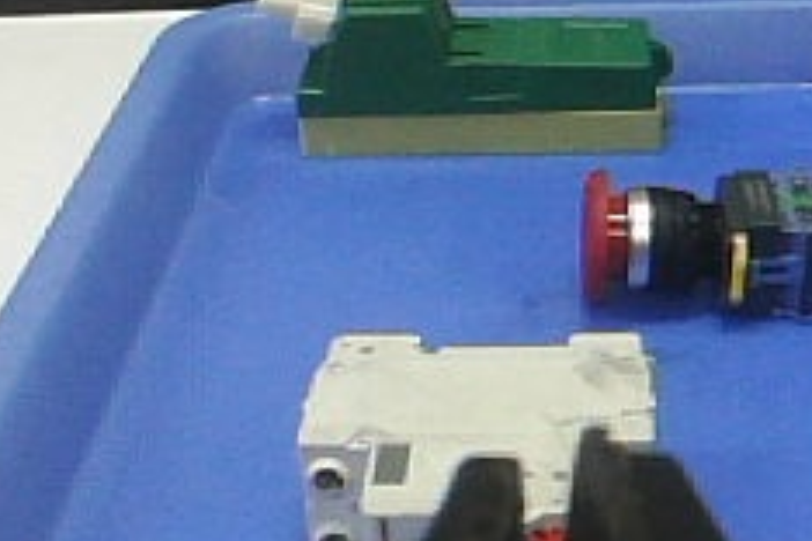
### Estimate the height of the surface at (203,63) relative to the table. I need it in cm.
about 2.4 cm

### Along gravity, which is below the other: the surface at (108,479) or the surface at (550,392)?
the surface at (108,479)

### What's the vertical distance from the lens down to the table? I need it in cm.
about 25.4 cm

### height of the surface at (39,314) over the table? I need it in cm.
about 3.0 cm

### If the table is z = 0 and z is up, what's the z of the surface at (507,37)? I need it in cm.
about 3.4 cm

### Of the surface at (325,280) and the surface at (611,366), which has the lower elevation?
the surface at (325,280)

